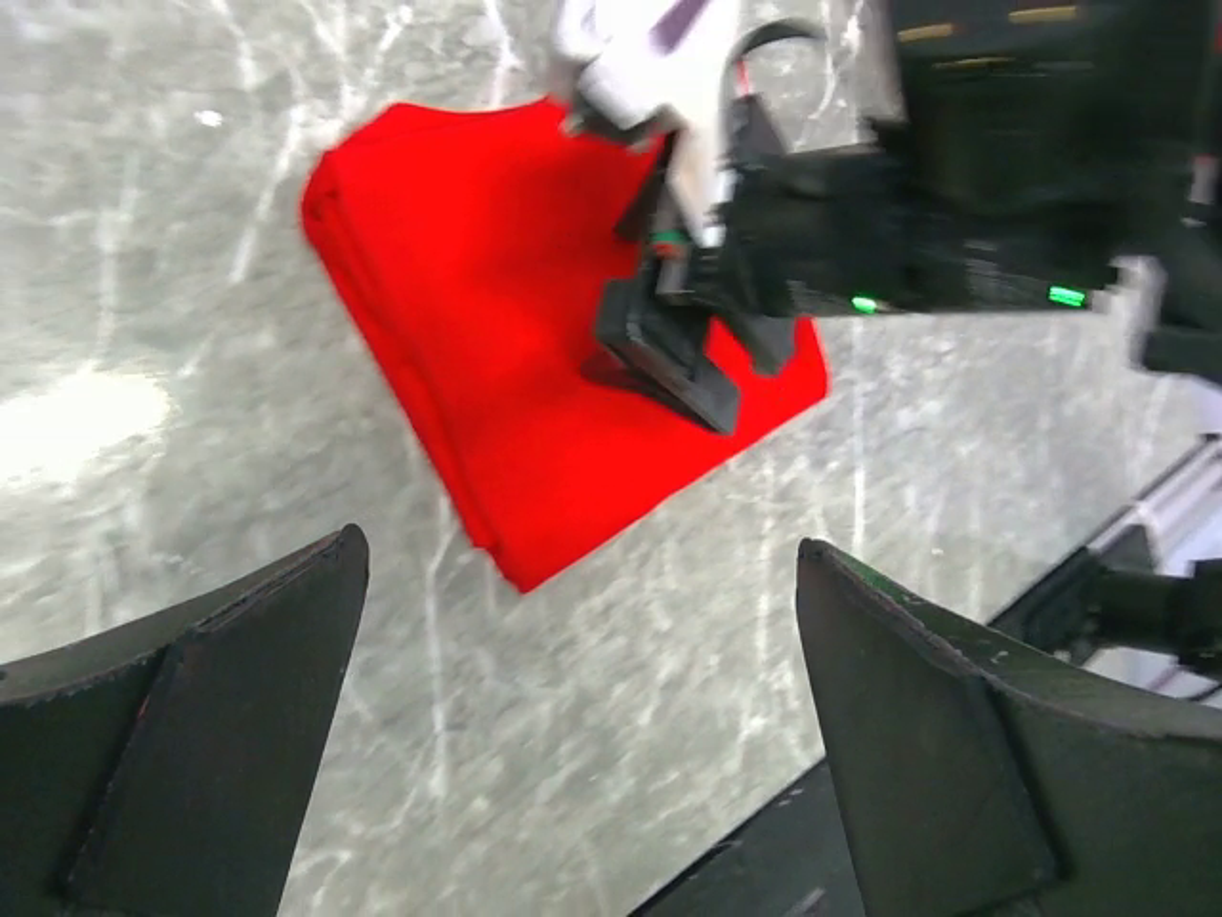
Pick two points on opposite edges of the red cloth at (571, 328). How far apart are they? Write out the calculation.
Physical span: about 21.9 cm
Edges: (426, 109), (677, 488)
Span in the image = sqrt((677 - 426)^2 + (488 - 109)^2) = 455 px
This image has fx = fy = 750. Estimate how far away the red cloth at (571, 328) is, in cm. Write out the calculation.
Depth = focal length * physical span / span in the image = 750 * 21.9 / 455 = 36.1 cm
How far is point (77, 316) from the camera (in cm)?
28.0
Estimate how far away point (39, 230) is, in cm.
27.4
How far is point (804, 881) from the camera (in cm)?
45.6
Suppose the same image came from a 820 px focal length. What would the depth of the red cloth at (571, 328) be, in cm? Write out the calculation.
Depth = focal length * physical span / span in the image = 820 * 21.9 / 455 = 39.5 cm
